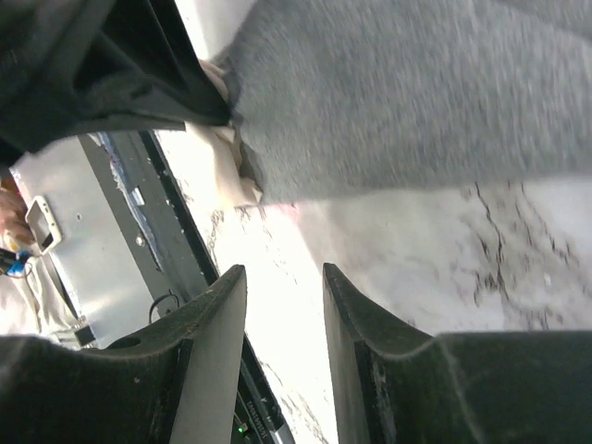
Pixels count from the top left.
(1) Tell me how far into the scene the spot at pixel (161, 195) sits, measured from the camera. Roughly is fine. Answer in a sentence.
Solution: That's 0.30 metres.
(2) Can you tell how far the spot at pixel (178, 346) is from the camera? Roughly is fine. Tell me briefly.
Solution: 0.07 metres.
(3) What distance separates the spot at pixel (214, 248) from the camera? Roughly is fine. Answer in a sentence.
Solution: I'd estimate 0.26 metres.
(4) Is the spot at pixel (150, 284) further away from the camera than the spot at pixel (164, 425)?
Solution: yes
